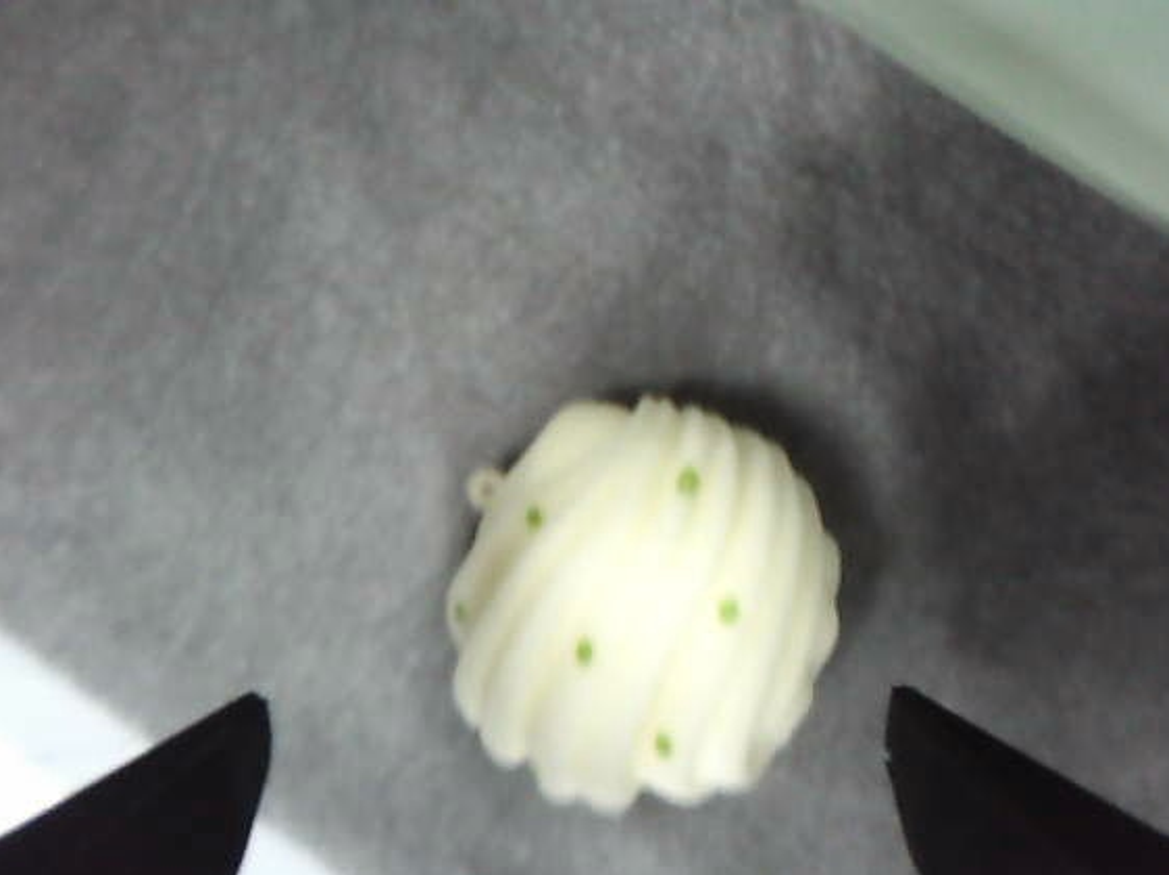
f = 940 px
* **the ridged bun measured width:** 0.055 meters.
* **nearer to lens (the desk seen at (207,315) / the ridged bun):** The ridged bun.
